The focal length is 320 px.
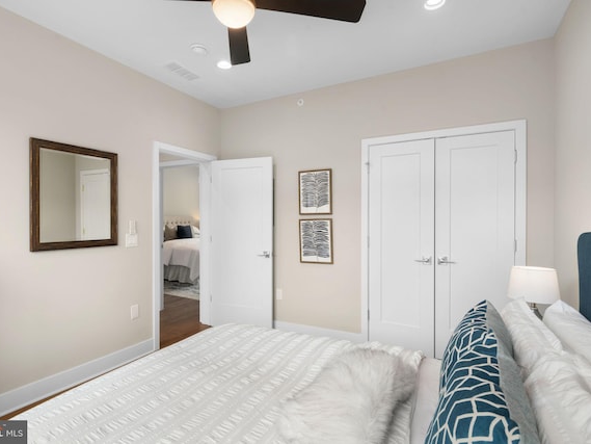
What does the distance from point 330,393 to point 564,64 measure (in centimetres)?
280

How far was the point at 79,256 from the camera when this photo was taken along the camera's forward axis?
8.67 feet

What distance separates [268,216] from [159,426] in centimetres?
272

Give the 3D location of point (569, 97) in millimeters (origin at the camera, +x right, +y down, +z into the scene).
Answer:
(1871, -852, 2251)

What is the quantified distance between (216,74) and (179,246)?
13.3 ft

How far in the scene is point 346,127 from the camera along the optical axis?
11.3 feet

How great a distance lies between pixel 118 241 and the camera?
9.70ft

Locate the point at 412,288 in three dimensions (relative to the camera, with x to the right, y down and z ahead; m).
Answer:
(1.13, 0.64, 3.14)

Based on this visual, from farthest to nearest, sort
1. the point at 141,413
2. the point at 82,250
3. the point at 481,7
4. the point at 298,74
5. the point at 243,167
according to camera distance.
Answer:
the point at 243,167 → the point at 298,74 → the point at 82,250 → the point at 481,7 → the point at 141,413

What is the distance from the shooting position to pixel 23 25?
7.42 ft

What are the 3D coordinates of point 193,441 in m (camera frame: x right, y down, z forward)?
(-0.34, 0.72, 1.05)

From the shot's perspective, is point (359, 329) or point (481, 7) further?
point (359, 329)

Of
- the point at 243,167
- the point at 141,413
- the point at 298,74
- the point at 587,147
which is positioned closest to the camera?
the point at 141,413

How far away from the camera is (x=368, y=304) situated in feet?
10.9

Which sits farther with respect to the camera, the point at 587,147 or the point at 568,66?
the point at 568,66

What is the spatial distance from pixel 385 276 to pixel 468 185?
113 cm

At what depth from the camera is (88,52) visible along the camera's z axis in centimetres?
268

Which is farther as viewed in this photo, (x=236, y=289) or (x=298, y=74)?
(x=236, y=289)

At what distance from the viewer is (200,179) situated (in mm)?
4200

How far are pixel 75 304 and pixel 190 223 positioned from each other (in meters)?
6.22

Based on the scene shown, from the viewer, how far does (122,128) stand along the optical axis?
2.96 metres

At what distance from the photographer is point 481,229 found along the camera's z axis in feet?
9.46

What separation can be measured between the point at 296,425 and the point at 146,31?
2.80 m
